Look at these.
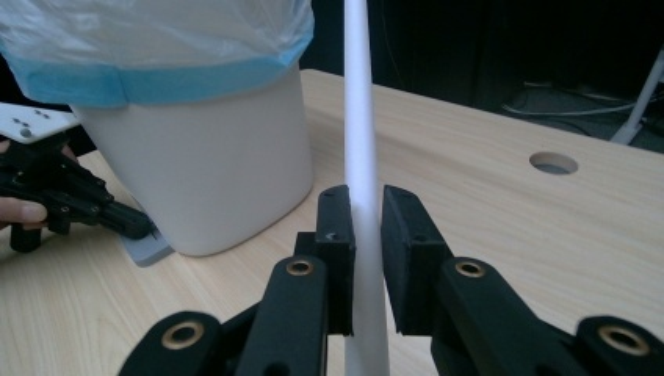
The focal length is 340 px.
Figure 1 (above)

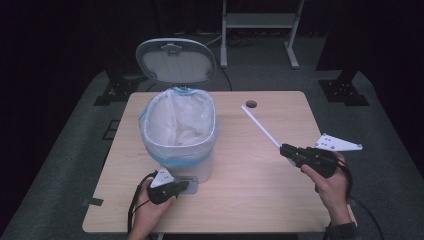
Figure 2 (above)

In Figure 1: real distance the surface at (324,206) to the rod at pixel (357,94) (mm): 65
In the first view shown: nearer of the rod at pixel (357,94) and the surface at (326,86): rod at pixel (357,94)
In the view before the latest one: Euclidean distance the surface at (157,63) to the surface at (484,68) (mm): 1563
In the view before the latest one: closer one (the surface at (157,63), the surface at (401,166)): surface at (157,63)
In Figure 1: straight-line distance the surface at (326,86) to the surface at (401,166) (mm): 308
